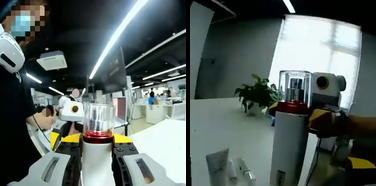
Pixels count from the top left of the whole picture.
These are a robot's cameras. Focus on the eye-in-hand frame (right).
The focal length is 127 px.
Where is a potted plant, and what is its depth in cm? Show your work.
Pixel: (256, 95)
Edge pixels: (241, 103), (267, 85)
Apparent size = sqrt((267 - 241)^2 + (103 - 85)^2) = 32 px
Real size: about 28.4 cm
Distance = focal length * real size / apparent size = 127 * 28.4 / 32 = 112.7 cm
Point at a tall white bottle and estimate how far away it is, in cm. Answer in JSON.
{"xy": [288, 147], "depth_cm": 14.3}
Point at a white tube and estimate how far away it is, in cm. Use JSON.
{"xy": [217, 173], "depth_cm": 22.7}
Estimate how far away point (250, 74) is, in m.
2.910
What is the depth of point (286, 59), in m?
2.587
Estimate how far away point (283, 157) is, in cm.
14.5
